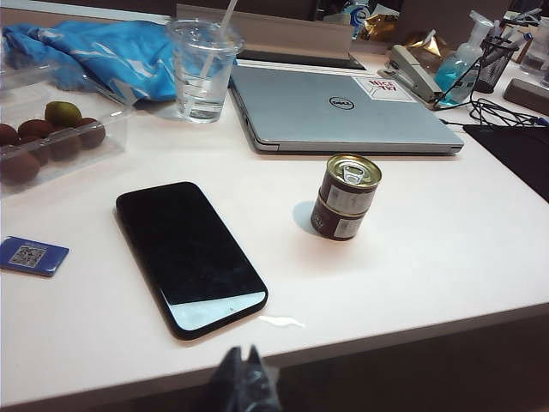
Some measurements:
### is the black smartphone at pixel x=189, y=256 thinner than 200mm across
Yes

### Please identify which of the closed silver Dell laptop at pixel x=343, y=112 and the grey stapler at pixel x=412, y=77 is nearest the camera.
The closed silver Dell laptop

### What's the camera depth reading for the black smartphone at pixel x=189, y=256?
About 335mm

